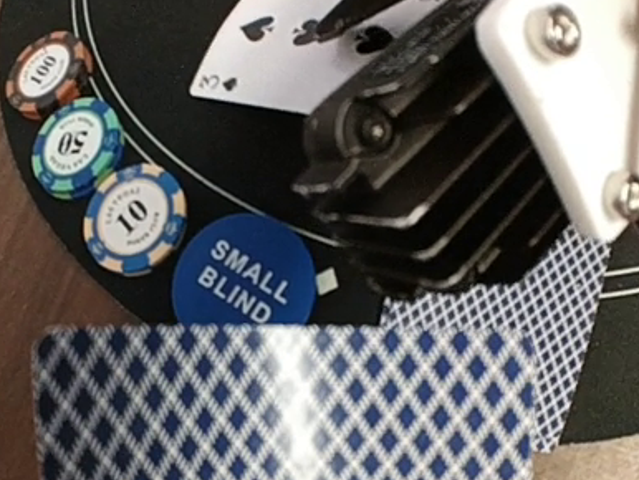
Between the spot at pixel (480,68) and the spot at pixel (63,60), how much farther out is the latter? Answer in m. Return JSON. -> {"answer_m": 0.145}
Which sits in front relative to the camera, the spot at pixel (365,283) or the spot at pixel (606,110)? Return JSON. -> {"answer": "spot at pixel (606,110)"}
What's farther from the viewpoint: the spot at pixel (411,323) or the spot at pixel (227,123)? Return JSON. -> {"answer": "spot at pixel (227,123)"}
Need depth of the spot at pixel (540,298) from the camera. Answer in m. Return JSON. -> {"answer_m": 0.164}
